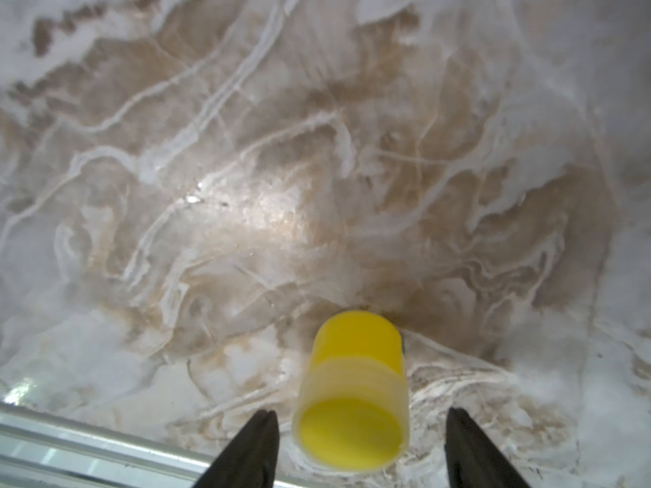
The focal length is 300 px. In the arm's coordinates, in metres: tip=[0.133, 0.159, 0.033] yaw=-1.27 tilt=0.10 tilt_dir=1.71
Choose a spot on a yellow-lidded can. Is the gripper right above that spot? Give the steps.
Yellow-lidded can: pixel (351, 412)
Where the gripper would land: (363, 424)
Offset right in the image: about -0.003 m
Offset up in the image: about 0.017 m
Image right, in the arm's axes = (cos(yaw), sin(yaw)) = (cos(-1.27), sin(-1.27)) = (0.296, -0.955)
Image up, in the arm's axes = (-sin(yaw), cos(yaw)) = (0.955, 0.296)
Move = offset right * image right + offset up * image up = -0.003 * (0.296, -0.955) + 0.017 * (0.955, 0.296) = (0.015, 0.008) m
Goal = tip + move = (0.133, 0.159) + (0.015, 0.008) = (0.148, 0.167) m
Length of the move = sqrt(0.015^2 + 0.008^2) = 0.017 m
Lined up (within 0.02 m)? 0.017 < 0.02, so yes
